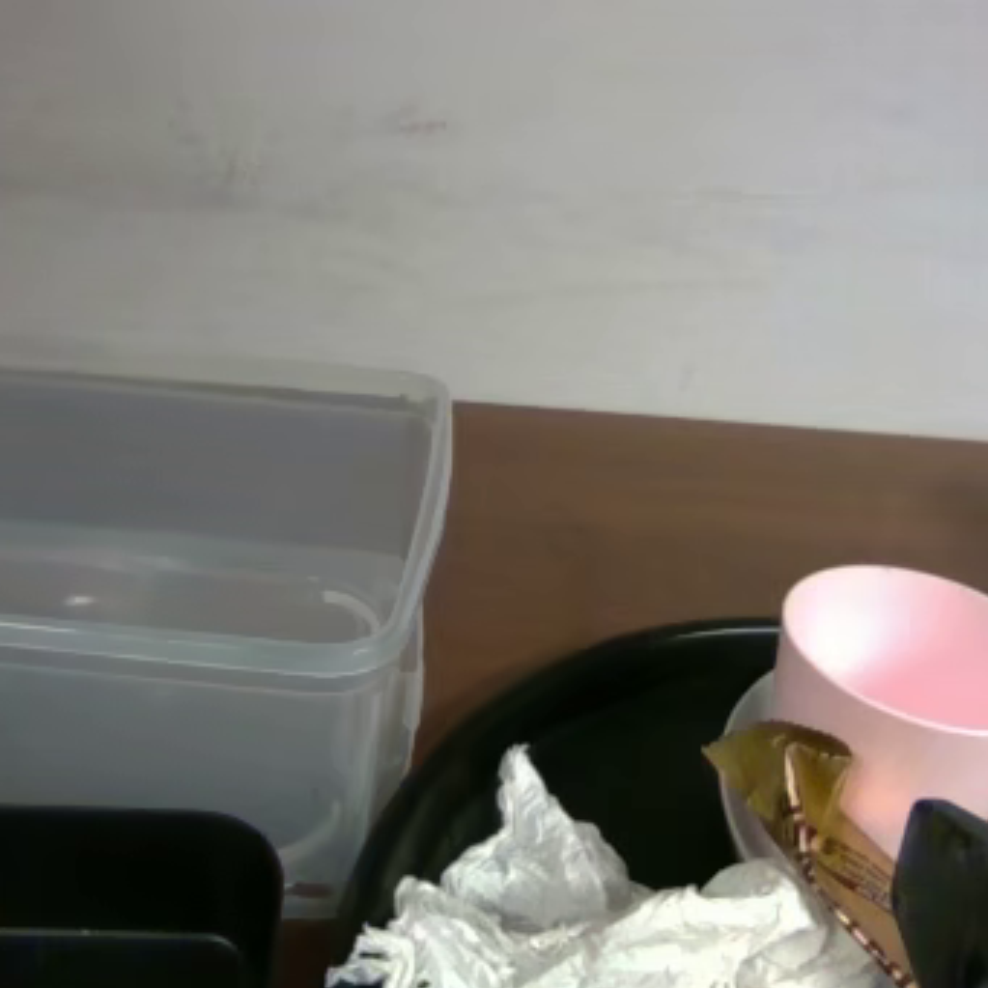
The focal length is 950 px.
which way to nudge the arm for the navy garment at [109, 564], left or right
not in the image
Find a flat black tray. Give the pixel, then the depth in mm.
[102, 873], 264 mm
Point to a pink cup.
[917, 682]
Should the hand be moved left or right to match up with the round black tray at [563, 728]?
right
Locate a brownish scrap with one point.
[795, 798]
